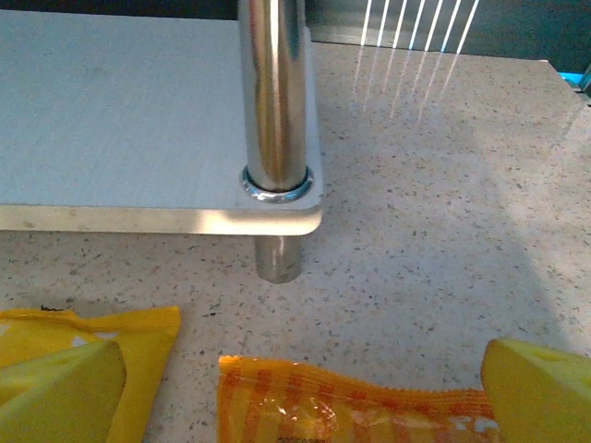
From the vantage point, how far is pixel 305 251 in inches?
8.40

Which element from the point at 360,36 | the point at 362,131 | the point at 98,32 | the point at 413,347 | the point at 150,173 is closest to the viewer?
the point at 150,173

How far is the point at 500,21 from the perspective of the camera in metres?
0.389

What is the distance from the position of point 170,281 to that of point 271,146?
0.102 metres

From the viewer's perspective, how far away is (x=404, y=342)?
0.587 ft

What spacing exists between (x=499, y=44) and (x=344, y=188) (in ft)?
1.011

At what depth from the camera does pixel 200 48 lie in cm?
23.9

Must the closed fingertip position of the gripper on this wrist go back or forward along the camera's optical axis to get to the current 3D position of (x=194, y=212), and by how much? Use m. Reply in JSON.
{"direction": "forward", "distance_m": 0.054}

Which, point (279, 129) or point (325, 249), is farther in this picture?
point (325, 249)

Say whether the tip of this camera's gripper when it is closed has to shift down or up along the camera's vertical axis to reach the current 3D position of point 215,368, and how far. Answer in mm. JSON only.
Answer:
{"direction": "down", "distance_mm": 32}

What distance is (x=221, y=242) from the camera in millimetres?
215

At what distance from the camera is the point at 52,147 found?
16.5 cm

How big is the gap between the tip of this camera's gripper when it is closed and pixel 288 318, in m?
0.093

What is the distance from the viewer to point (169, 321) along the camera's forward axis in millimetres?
169

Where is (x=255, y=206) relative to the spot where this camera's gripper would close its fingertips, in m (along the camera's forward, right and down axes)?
(0.055, -0.018, -0.042)

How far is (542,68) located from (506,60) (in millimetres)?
38

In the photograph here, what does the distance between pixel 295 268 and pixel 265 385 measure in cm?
6.9

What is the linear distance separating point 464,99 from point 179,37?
260 mm

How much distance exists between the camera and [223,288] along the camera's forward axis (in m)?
0.194

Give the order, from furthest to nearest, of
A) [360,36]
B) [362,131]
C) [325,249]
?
[360,36]
[362,131]
[325,249]

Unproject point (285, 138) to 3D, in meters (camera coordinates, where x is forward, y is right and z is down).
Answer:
(0.137, -0.004, -0.033)

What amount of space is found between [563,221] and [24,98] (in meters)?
0.335

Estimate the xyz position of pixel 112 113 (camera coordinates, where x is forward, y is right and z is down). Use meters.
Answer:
(0.186, -0.096, -0.058)

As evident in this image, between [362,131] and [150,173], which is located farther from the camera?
[362,131]

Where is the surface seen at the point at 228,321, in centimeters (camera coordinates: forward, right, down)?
(18.2, -3.4, 4.9)

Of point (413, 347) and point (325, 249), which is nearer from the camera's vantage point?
point (413, 347)

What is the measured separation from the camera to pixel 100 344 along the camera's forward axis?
85mm
